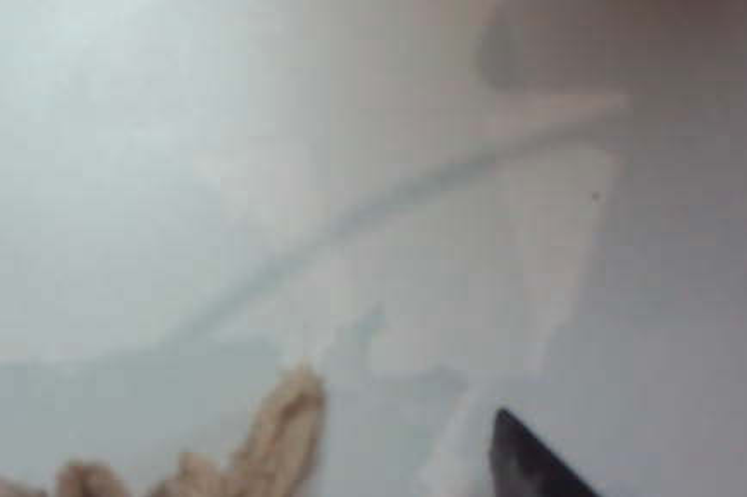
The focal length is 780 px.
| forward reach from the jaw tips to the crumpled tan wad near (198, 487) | 14 millimeters |
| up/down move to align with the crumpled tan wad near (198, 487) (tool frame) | Down by 25 millimeters |
